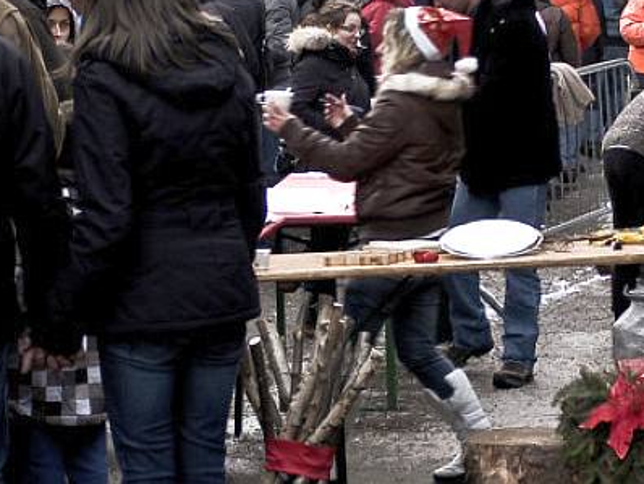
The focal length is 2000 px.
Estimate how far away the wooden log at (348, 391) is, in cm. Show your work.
Endpoints: (377, 349), (316, 443)
Real size ≈ 33.6 cm
Size in the image = √((377 - 316)² + (443 - 349)²) = 112 px
Depth = focal length · real size / size in the image = 2000 · 33.6 / 112 = 600.0 cm
